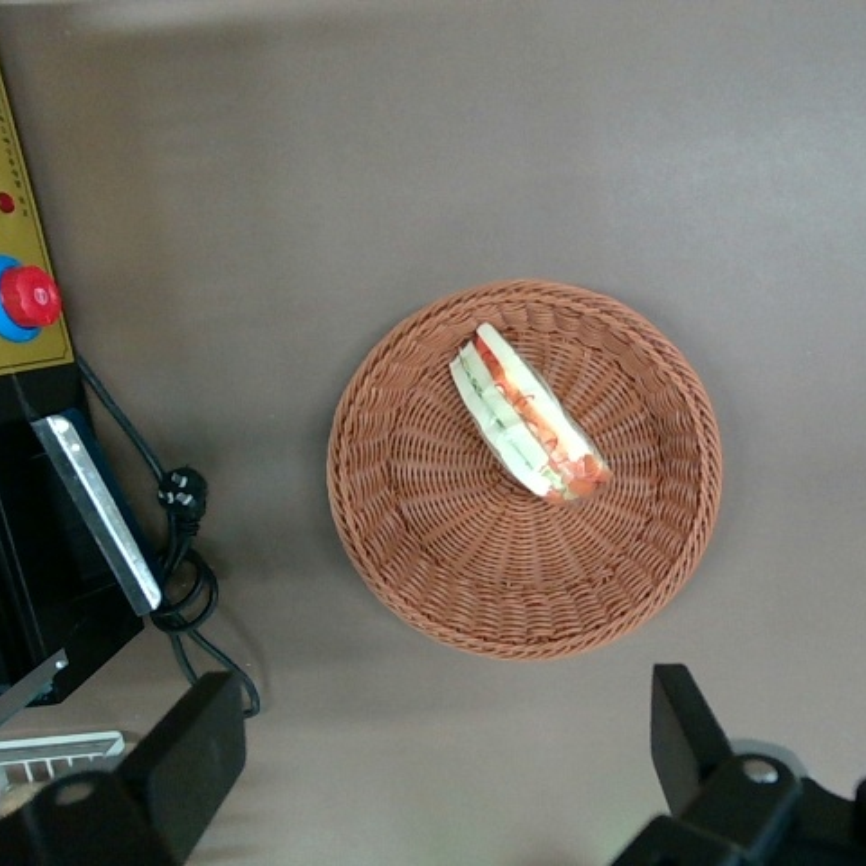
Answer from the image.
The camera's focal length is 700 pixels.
Aiming the end effector at the sandwich requires, in the camera image, a move up.
The distance from the fingertips to the basket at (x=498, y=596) is 43.2 cm.
Projected onto the approach axis, the distance from the fingertips to the sandwich comes to 31.4 cm.
Compared with the fingertips, the sandwich sits off to the side by 0.8 cm right.
